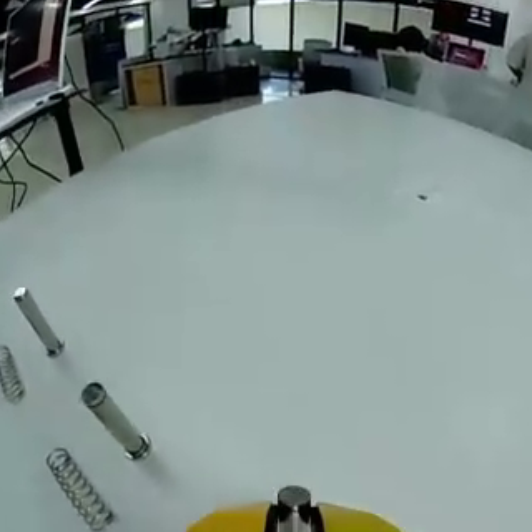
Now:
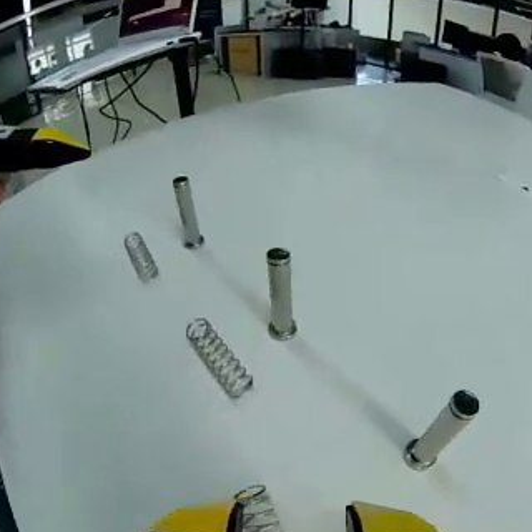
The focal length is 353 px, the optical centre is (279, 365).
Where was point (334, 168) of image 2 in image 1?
[210, 219]
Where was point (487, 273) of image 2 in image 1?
[380, 322]
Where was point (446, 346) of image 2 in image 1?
[322, 439]
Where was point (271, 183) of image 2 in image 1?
[140, 252]
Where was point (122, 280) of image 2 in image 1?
out of view
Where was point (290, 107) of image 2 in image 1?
[173, 149]
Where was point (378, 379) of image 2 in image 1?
[240, 498]
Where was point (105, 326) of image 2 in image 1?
out of view
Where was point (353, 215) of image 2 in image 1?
[222, 279]
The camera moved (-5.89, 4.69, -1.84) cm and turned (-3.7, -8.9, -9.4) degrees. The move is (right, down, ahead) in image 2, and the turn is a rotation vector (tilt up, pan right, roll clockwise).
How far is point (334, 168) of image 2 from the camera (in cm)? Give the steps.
In image 1: (210, 219)
Lens distortion: too large to triangulate
Estimated depth ≈ 37.8 cm
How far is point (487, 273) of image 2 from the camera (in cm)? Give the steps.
In image 1: (380, 322)
Lens distortion: too large to triangulate
Estimated depth ≈ 25.8 cm
